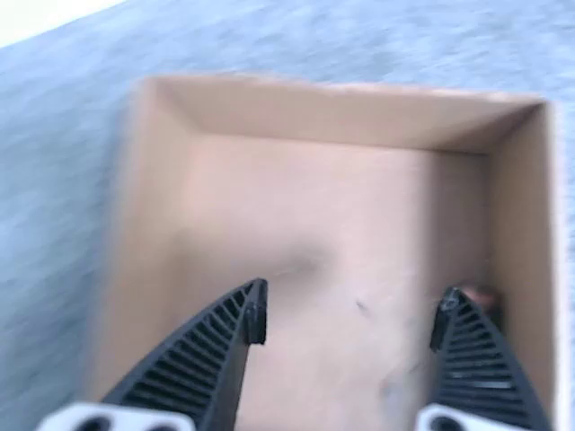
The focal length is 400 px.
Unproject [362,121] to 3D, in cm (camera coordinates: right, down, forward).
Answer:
(2.7, -4.0, 16.9)

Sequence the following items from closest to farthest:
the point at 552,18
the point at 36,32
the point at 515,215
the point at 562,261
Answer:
1. the point at 562,261
2. the point at 515,215
3. the point at 552,18
4. the point at 36,32

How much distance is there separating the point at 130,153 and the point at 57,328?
0.10 meters

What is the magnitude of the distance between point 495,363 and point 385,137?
0.376ft

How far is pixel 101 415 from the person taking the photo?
69mm

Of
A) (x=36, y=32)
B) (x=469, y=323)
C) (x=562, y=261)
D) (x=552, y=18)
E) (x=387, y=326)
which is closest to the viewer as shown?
(x=469, y=323)

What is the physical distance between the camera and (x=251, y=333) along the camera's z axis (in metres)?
0.11

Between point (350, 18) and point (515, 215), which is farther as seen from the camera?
point (350, 18)

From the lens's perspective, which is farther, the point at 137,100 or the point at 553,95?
the point at 553,95

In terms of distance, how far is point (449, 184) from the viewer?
0.19m

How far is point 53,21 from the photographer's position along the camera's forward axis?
0.731 ft

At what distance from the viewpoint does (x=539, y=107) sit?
0.14m

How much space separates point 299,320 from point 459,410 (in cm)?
10.8

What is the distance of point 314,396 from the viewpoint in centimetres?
17.6

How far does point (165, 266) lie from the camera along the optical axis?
18.0 centimetres

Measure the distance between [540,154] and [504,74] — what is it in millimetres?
75

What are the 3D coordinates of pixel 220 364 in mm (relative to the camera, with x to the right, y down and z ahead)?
(-17, 33, 91)

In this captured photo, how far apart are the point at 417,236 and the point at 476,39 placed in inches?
4.10

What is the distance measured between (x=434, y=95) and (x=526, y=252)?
6.5cm

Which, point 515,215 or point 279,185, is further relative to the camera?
point 279,185

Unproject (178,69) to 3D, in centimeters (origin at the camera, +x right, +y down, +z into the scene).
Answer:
(-6.3, -7.8, 21.5)

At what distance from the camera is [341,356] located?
0.18m

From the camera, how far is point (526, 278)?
145mm
